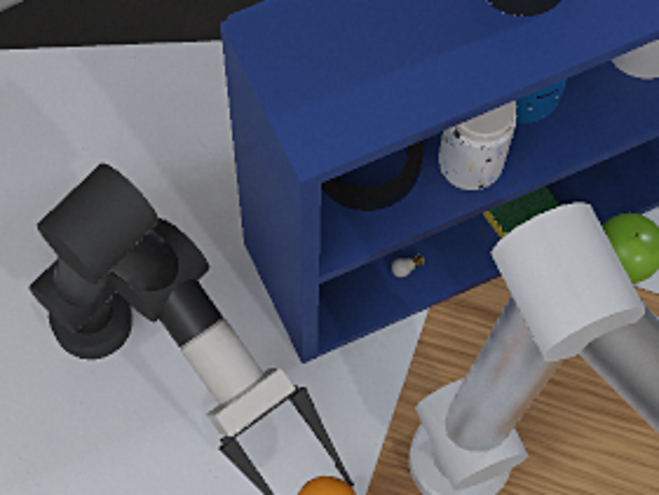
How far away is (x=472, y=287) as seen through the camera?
1581 millimetres

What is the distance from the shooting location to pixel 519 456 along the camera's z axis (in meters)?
1.369

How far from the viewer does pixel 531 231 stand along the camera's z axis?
3.376ft

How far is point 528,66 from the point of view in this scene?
1.157m

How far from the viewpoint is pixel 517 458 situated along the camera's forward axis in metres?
1.375

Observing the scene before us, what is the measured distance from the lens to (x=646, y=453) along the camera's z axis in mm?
1520

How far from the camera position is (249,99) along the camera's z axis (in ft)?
3.878

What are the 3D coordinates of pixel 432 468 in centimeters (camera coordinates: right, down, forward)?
(10.5, 22.5, 147.5)

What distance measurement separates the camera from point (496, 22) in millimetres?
1171

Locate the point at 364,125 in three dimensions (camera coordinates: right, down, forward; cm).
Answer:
(2.7, -9.4, 113.6)

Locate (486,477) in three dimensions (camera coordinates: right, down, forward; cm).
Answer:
(15.2, 22.2, 140.1)

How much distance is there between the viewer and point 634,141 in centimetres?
138.8
